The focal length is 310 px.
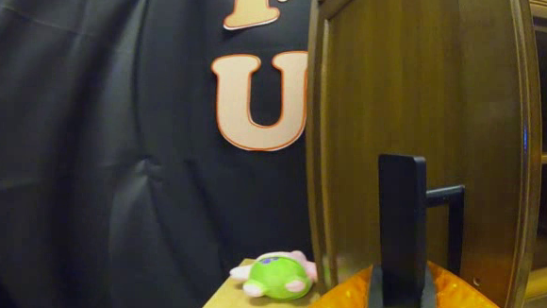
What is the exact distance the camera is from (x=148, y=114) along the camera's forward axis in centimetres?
90.9

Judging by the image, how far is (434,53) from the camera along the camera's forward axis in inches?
5.71

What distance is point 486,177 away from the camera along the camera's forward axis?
10.9 cm

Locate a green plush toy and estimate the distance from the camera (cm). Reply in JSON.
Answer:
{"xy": [278, 276], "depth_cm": 65.0}

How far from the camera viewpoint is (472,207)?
11.8 centimetres

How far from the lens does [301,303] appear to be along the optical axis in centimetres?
62.6

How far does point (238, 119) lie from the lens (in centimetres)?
93.9

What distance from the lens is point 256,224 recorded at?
3.258 feet

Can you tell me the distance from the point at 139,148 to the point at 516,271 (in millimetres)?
963

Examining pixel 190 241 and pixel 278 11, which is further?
pixel 190 241

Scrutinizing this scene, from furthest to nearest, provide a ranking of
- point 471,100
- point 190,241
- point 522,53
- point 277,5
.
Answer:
point 190,241, point 277,5, point 471,100, point 522,53

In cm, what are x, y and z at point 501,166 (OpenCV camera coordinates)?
(9.4, 0.8, 10.0)

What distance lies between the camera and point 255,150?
0.943 m

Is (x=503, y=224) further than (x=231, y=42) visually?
No

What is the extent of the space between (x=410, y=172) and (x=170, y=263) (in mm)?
1001

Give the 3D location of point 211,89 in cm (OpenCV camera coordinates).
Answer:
(-21.1, -22.3, 95.0)

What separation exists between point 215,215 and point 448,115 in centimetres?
97.2

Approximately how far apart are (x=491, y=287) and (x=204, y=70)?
98.5 cm
